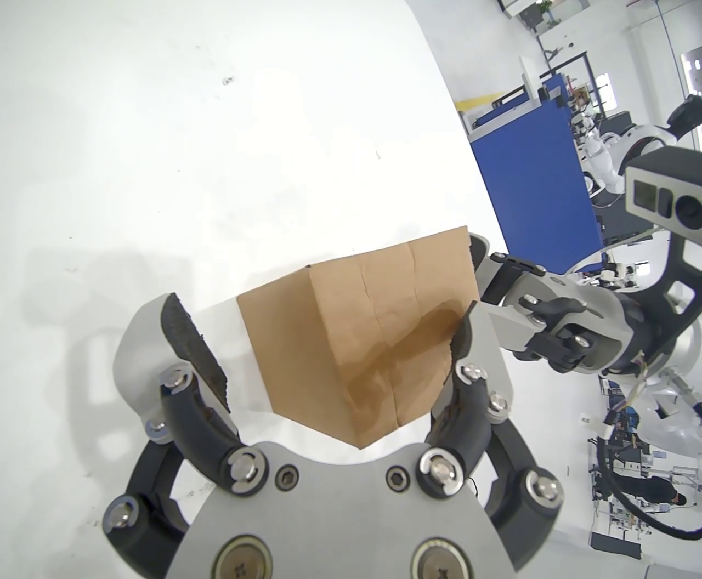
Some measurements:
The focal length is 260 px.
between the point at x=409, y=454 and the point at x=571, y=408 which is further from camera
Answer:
The point at x=571, y=408 lies farther out.
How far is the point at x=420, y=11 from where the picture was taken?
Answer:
215.5 centimetres, roughly.
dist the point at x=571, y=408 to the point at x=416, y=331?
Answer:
About 480.9 centimetres.
